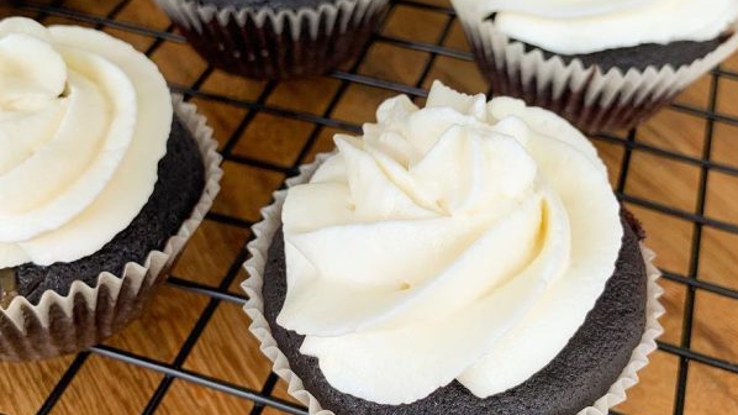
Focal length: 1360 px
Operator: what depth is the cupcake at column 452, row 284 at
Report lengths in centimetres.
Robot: 22 cm.
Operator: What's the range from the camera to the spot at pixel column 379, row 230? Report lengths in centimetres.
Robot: 22 cm.
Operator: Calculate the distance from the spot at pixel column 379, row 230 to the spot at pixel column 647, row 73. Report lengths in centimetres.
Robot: 9 cm.
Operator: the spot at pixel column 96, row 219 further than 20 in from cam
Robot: Nope.
